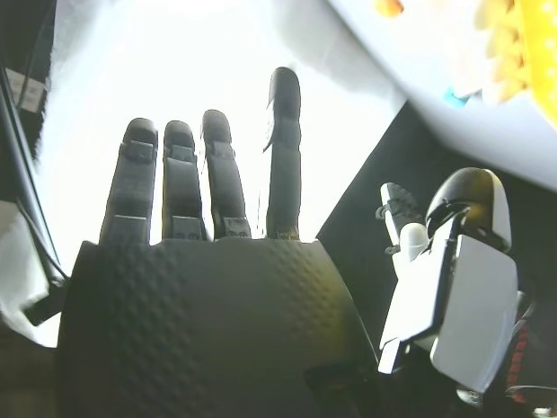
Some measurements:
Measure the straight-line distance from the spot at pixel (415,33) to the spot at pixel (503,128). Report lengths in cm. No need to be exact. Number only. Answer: 27
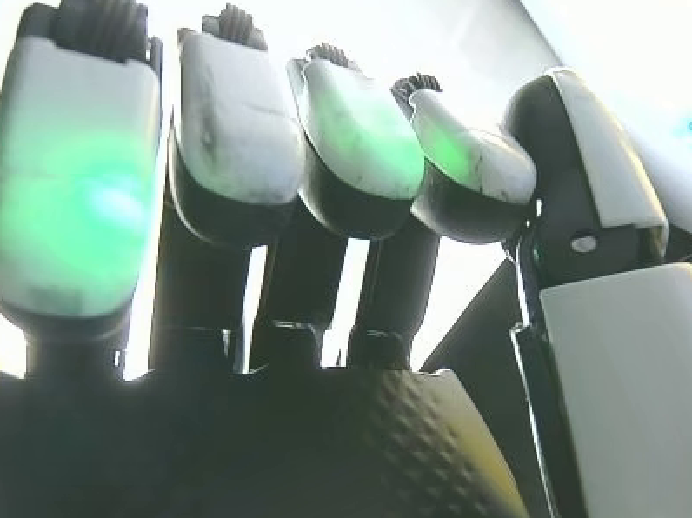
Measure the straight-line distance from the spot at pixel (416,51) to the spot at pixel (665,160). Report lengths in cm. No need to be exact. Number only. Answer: 35
